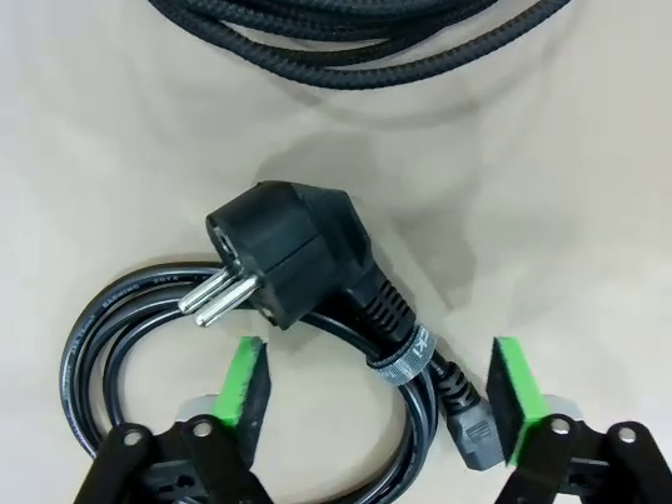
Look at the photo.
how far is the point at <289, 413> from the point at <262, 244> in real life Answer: About 9.1 cm.
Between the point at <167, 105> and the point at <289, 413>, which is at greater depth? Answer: The point at <289, 413>.
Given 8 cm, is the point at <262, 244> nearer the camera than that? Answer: No.
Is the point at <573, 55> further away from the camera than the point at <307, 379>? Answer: No.
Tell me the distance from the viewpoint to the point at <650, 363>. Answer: About 17.4 cm.
